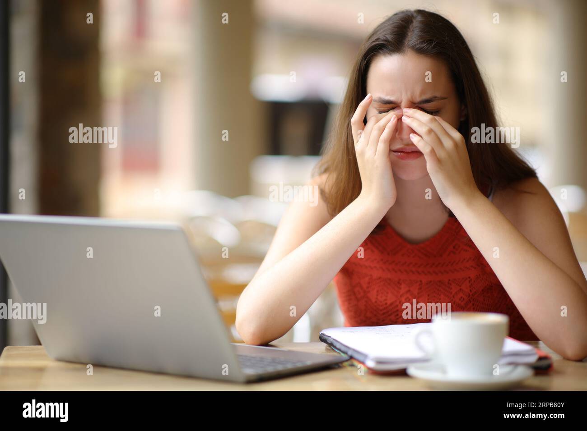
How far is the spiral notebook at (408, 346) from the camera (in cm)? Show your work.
Endpoints: (331, 348), (534, 346)
Real size ≈ 24.1 cm
Size in pixels = √((534 - 331)² + (348 - 346)²) = 203 px
Focal length ≈ 1670 px
Distance = focal length × real size / size in pixels = 1670 × 24.1 / 203 = 198.3 cm
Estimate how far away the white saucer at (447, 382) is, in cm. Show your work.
Endpoints: (407, 373), (533, 376)
Real size ≈ 14.1 cm
Size in pixels = √((533 - 407)² + (376 - 373)²) = 126 px
Distance = focal length × real size / size in pixels = 1670 × 14.1 / 126 = 186.9 cm
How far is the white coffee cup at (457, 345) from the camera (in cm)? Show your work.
Endpoints: (416, 336), (507, 336)
Real size ≈ 10.2 cm
Size in pixels = 507 - 416 = 91 px
Distance = focal length × real size / size in pixels = 1670 × 10.2 / 91 = 187.2 cm
